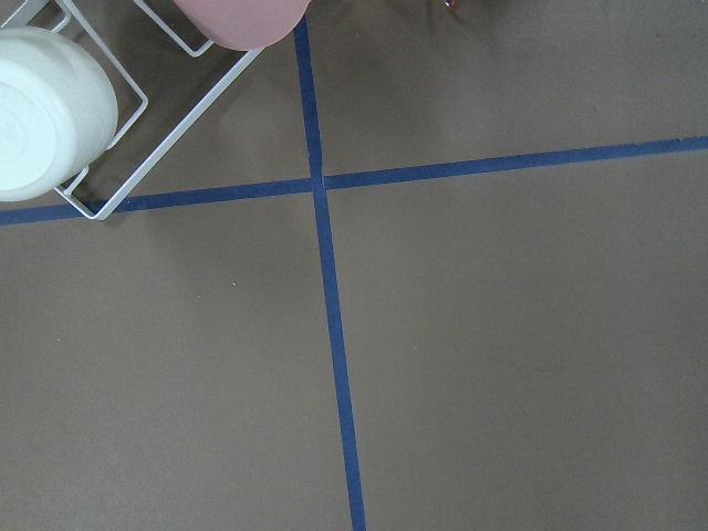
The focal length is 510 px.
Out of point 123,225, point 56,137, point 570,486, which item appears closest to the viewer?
point 56,137

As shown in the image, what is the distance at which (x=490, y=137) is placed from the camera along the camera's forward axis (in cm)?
36.9

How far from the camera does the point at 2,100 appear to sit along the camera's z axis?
0.640ft

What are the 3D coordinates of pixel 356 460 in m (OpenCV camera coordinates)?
(0.002, 0.139, 0.373)

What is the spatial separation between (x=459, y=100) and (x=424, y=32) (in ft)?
0.175

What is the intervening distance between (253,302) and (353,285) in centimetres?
7.1

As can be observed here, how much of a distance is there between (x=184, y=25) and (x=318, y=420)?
0.955ft

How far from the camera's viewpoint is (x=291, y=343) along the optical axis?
36.7cm

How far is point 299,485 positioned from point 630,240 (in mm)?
300

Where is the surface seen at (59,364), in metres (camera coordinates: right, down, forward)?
(-0.206, 0.067, 0.358)

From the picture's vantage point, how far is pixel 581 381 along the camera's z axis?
14.95 inches

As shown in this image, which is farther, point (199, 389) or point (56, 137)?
point (199, 389)

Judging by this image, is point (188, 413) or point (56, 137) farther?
point (188, 413)

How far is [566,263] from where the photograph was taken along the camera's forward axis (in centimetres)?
37.6

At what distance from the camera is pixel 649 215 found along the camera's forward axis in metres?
0.378

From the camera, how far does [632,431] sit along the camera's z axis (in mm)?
383

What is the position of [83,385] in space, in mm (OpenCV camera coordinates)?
(-189, 82, 359)

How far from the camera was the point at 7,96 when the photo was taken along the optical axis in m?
0.195

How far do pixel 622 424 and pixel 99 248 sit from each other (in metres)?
0.399

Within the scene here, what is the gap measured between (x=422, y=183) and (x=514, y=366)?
0.492ft

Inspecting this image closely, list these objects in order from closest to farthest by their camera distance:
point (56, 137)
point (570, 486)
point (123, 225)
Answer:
point (56, 137) < point (123, 225) < point (570, 486)

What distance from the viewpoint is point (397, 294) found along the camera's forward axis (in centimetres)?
37.0
